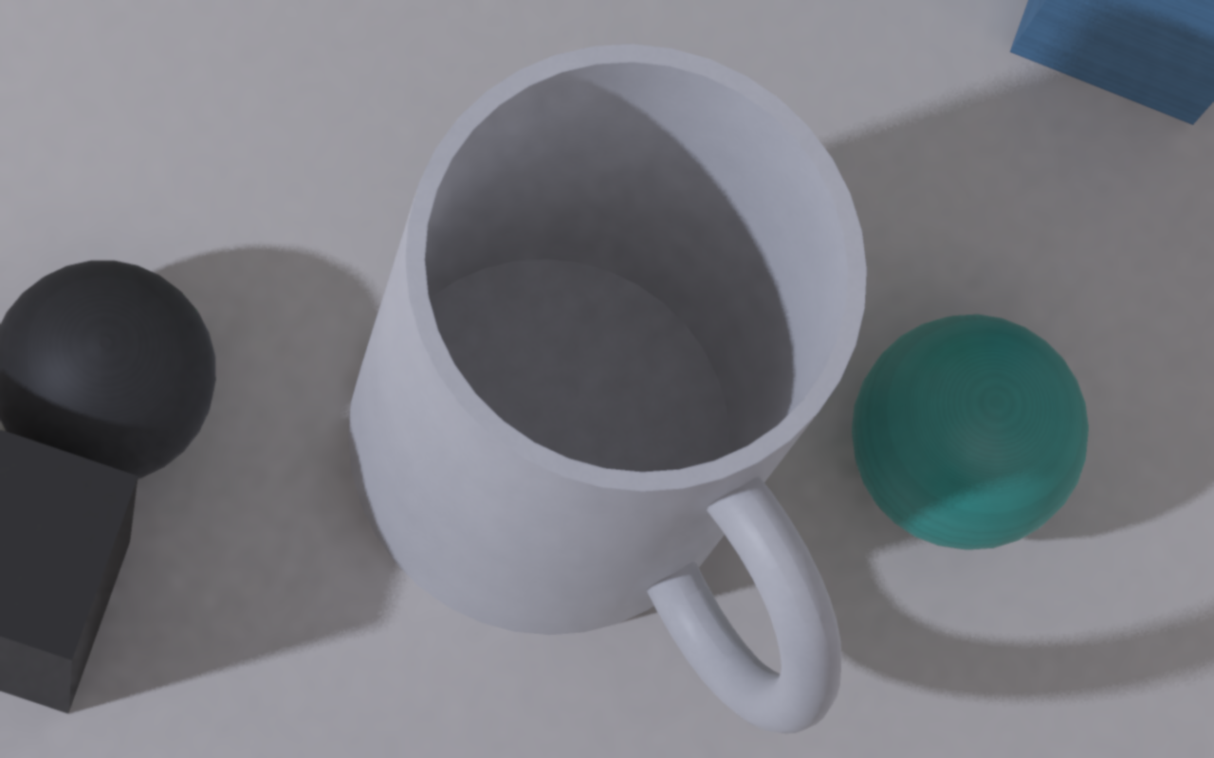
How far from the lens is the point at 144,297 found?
2.302 ft

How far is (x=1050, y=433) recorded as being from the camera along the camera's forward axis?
2.344ft

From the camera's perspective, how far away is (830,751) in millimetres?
735

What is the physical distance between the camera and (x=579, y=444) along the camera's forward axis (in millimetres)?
739

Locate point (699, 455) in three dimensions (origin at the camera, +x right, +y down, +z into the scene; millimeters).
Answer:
(17, 14, 742)

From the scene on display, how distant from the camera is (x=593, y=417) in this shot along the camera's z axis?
29.17 inches

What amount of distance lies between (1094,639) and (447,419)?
0.17 meters

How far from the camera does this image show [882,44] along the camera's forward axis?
0.77 meters

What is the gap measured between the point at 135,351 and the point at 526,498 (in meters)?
0.09

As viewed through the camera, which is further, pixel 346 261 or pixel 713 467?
pixel 346 261

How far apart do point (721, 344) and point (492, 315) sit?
0.141 ft

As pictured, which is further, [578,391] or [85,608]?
[578,391]

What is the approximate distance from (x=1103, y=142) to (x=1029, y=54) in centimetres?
2.2

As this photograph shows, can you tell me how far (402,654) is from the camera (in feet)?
2.39

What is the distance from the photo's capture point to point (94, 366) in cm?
69.4

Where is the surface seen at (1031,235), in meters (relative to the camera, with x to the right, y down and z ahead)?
(0.081, -0.027, 0.766)

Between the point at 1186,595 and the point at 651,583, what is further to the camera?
the point at 1186,595
